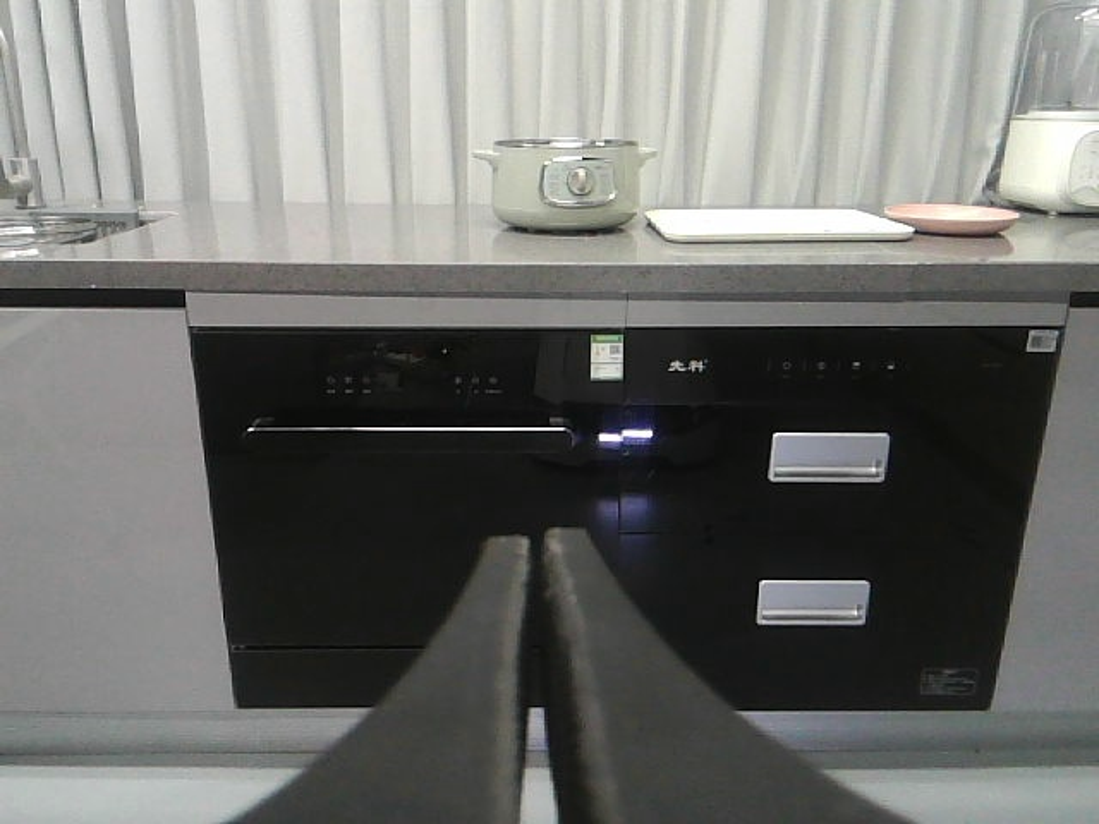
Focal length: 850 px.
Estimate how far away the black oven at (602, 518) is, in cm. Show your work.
Physical size ≈ 116.9 cm
Endpoints: (215, 518), (1024, 518)
Apparent size = 1024 - 215 = 809 px
Distance from the camera = focal length · physical size / apparent size = 850 · 116.9 / 809 = 122.8 cm
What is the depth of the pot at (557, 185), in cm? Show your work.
Physical size ≈ 22.9 cm
Endpoints: (493, 185), (637, 185)
Apparent size = 637 - 493 = 144 px
Distance from the camera = focal length · physical size / apparent size = 850 · 22.9 / 144 = 135.2 cm
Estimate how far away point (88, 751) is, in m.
1.38
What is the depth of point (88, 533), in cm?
123.6
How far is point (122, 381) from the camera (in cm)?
116.4
